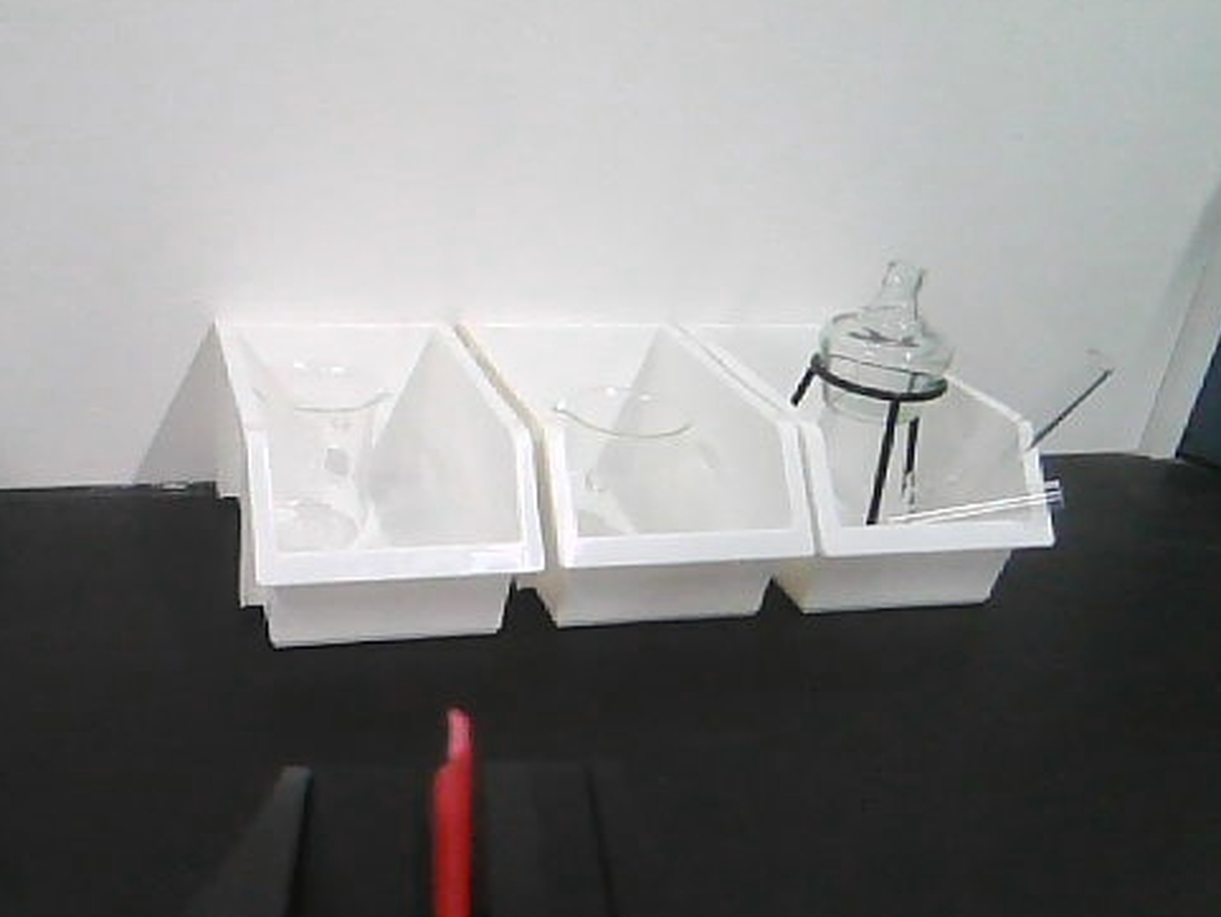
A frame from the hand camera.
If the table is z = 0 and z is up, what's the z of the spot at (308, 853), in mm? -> ~305 mm.
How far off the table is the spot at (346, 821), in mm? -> ~304 mm.
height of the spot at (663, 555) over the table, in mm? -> ~57 mm.
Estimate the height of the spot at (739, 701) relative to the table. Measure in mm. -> ~0 mm.
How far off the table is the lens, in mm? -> ~376 mm.
